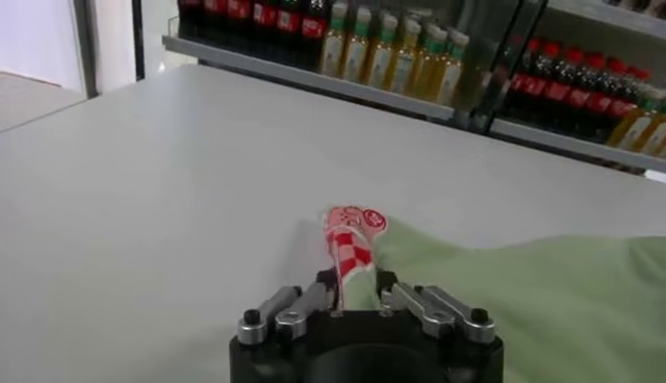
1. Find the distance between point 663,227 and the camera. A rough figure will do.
18 inches
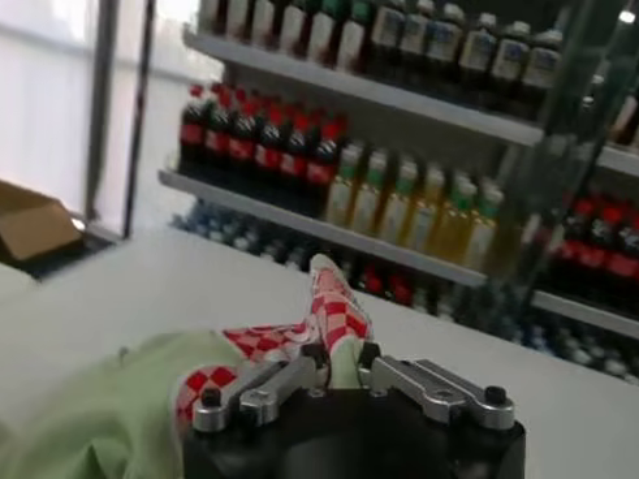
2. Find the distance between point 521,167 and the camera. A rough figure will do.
45 inches
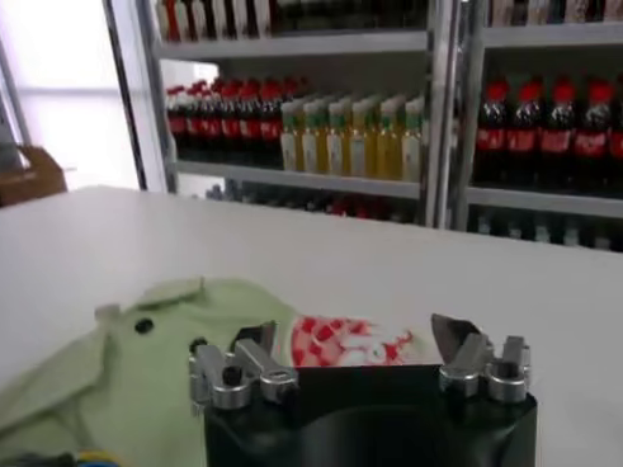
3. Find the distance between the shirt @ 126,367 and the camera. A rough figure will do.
14 inches
